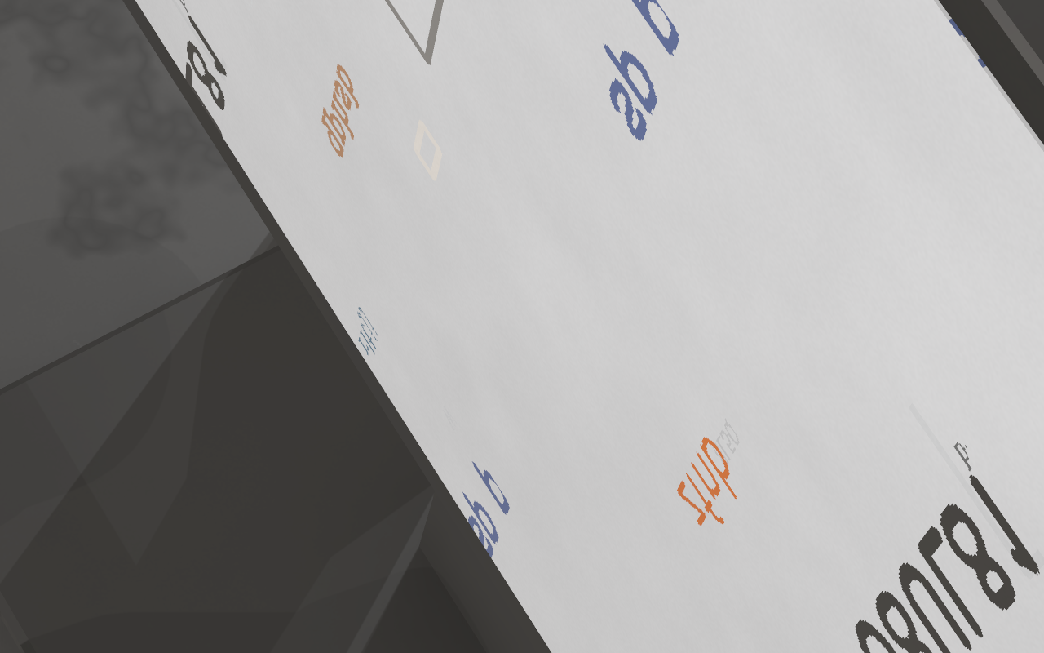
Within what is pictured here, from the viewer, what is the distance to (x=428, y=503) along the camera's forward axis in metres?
0.72

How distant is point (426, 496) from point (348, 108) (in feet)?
0.57

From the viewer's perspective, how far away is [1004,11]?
339 mm

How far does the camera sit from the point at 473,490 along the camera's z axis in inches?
24.13

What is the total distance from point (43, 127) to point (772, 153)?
379 millimetres

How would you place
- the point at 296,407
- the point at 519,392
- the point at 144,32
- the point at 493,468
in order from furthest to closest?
the point at 296,407 → the point at 144,32 → the point at 493,468 → the point at 519,392

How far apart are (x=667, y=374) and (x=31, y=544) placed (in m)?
0.26

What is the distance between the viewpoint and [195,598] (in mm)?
702

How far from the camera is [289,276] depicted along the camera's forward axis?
73.6 centimetres

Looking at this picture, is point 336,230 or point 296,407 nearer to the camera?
point 336,230

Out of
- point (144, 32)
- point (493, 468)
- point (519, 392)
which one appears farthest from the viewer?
point (144, 32)

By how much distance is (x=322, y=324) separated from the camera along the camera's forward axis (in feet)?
2.40

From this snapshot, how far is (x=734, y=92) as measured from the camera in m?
0.41

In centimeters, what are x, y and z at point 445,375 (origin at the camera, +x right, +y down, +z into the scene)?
(-1.5, 1.0, 59.1)

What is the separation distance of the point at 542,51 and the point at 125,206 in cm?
30.2

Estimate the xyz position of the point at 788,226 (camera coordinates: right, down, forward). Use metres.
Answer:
(0.036, -0.014, 0.414)

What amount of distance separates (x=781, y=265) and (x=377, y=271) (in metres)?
0.19

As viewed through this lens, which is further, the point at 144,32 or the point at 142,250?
the point at 142,250

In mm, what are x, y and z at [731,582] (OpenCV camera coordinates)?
(34, 42, 503)

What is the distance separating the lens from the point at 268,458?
2.354ft

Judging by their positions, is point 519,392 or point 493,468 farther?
point 493,468

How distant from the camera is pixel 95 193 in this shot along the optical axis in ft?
2.46

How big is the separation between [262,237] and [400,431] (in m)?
0.12
